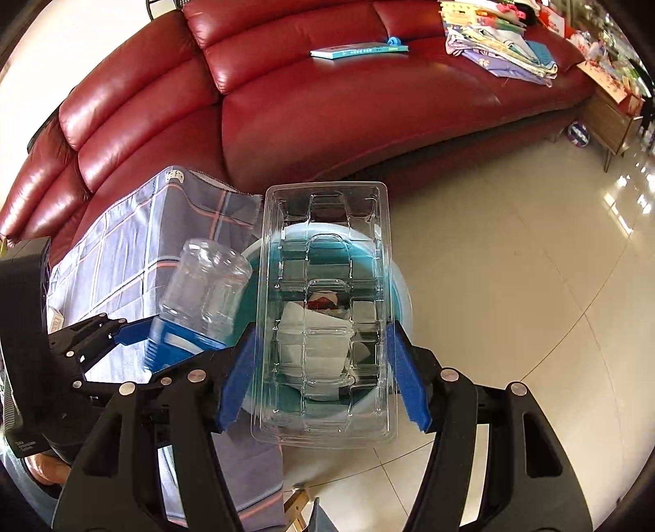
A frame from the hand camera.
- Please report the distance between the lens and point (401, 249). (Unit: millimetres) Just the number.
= 726
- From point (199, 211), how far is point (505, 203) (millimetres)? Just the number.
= 926
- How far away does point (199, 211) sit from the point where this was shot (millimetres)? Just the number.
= 416
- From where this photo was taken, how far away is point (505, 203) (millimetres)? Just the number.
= 706
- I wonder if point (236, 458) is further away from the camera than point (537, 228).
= no
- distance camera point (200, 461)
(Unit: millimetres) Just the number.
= 40
